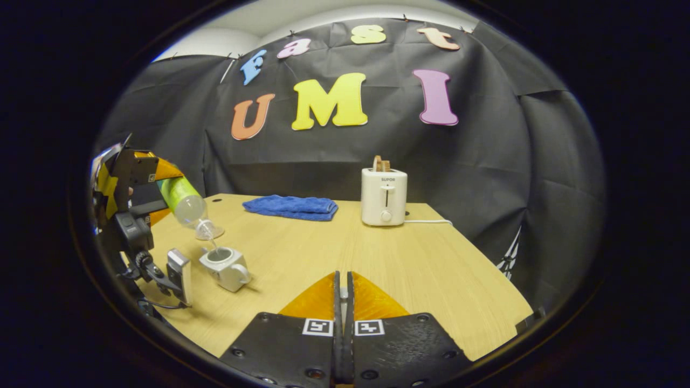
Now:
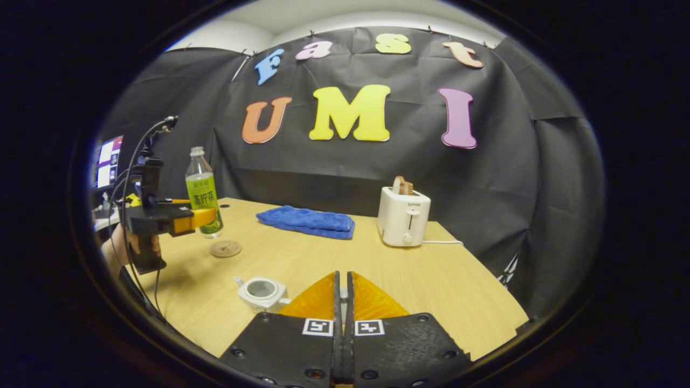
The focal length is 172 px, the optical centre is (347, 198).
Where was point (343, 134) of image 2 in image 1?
[323, 122]
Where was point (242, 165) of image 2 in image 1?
[233, 161]
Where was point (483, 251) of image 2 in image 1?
[478, 234]
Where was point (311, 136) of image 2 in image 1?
[294, 126]
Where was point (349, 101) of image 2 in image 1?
[327, 91]
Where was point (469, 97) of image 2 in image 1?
[445, 76]
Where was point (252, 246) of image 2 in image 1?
[235, 232]
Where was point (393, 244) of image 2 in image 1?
[372, 223]
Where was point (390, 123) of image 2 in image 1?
[367, 107]
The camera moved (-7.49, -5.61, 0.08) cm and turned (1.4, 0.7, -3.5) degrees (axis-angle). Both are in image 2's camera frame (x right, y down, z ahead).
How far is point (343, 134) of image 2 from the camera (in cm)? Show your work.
In image 1: (323, 122)
Lens distortion: too large to triangulate
Estimated depth ≈ 68.2 cm
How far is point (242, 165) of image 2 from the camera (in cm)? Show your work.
In image 1: (233, 161)
Lens distortion: too large to triangulate
Estimated depth ≈ 80.5 cm
